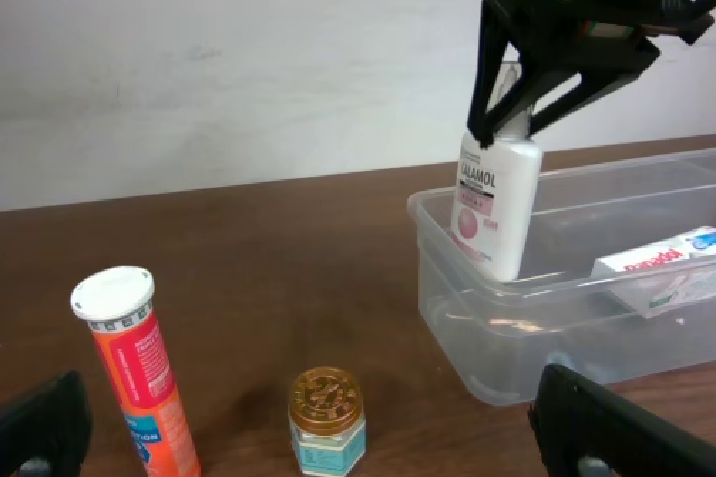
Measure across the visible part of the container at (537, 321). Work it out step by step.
Physical size ~ 16.1 cm
Opposite edges: (585, 166), (618, 380)
Apparent size = sqrt((618 - 585)**2 + (380 - 166)**2) = 217 px
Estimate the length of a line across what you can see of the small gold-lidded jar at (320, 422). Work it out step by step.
Physical size ~ 3.8 cm
Opposite edges: (291, 422), (363, 422)
Apparent size = 363 - 291 = 72 px
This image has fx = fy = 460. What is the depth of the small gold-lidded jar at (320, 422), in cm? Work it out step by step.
Distance = focal length * physical size / apparent size = 460 * 3.8 / 72 = 24.3 cm
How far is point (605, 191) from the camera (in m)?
0.373
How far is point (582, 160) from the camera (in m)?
0.631
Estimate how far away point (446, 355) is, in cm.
33.3
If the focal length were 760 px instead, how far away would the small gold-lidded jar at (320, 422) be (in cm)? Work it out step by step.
Distance = focal length * physical size / apparent size = 760 * 3.8 / 72 = 40.1 cm
